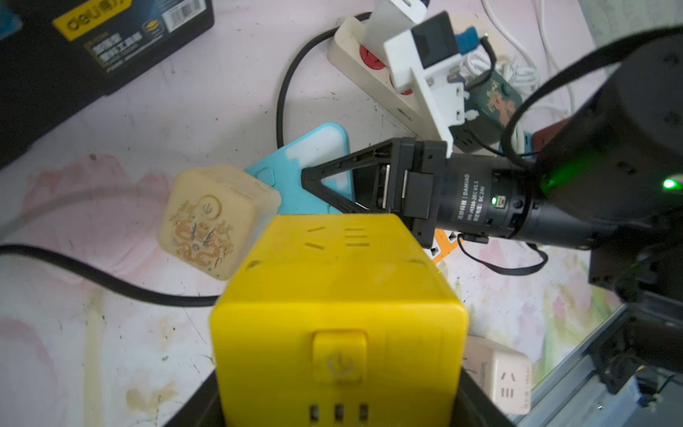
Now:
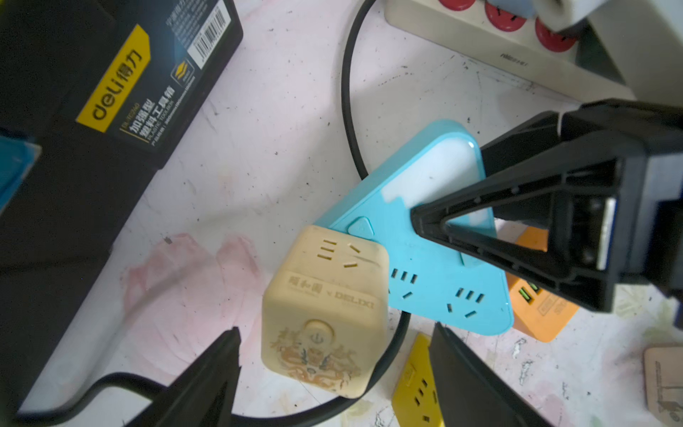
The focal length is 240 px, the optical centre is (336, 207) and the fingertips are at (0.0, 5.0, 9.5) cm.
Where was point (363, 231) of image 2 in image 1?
[267, 178]
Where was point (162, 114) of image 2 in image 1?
[124, 51]
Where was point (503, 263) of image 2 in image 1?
[346, 210]
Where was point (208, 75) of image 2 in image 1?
[174, 39]
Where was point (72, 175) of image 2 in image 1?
[29, 61]
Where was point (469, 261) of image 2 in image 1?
[333, 212]
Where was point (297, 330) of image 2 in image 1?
[195, 204]
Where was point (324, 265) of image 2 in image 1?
[229, 175]
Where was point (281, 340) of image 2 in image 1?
[179, 213]
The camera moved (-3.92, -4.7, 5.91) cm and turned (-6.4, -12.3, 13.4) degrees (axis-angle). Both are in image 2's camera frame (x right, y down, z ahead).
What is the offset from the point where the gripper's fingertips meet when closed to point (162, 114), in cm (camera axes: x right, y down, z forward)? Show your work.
In image 1: (124, 51)
Lens distortion: small, but non-square pixels can throw off triangulation
Estimated depth ≈ 16.0 cm
Right of the camera ≈ -11.7 cm
Down from the camera ≈ -5.8 cm
From the fingertips = (right, down, depth) - fingertips = (-11.7, -5.8, 16.0) - (0.0, 5.0, 9.5) = (-11.7, -10.8, 6.5) cm
Between the fingers? no
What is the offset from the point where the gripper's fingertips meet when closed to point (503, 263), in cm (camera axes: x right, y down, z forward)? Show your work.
In image 1: (346, 210)
Lens distortion: small
Corrected for the turn = (346, 210) rotated by (6.4, 12.3, -13.4) degrees = (396, 174)
Disparity in x = 396 - 503 = -107 px
Pixels from centre = 396 - 336 = 60 px
Depth = (focal length × move right - pixels from centre × move ahead) / disparity = (240 × (-3.92) - 60 × 5.91) / (-107) = (-940.8 - 354.6) / (-107) = -1295.4 / (-107) = 12.1 cm
Right of the camera = (x - centre x) × depth / focal length = (503 - 336) × 12.1 / 240 = 8.4 cm
Down from the camera = (y - centre y) × depth / focal length = (263 - 207) × 12.1 / 240 = 2.8 cm
From the fingertips = (right, down, depth) - fingertips = (8.4, 2.8, 12.1) - (0.0, 5.0, 9.5) = (8.4, -2.2, 2.6) cm
Between the fingers? no
